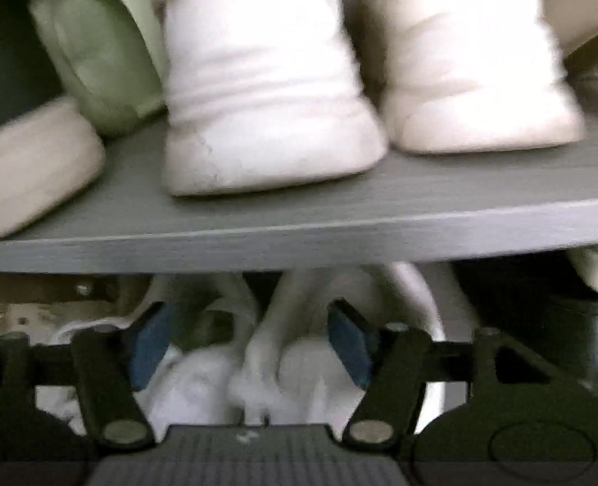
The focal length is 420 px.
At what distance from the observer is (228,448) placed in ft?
0.18

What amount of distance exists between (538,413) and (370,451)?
3.1 centimetres

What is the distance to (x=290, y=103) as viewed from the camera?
0.429 ft

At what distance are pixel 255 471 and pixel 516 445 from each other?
4.1cm

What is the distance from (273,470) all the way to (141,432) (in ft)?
0.07

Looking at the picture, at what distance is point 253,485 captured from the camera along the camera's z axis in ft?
0.16

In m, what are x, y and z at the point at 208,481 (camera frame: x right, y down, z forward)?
(-0.011, 0.032, 0.049)

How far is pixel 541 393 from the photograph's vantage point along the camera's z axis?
2.60 inches

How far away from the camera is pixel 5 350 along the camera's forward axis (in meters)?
0.08

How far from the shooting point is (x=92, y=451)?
52 millimetres

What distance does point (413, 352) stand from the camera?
9.1cm

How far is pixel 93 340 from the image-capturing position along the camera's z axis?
90mm

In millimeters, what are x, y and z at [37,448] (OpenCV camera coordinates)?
(-38, 31, 48)
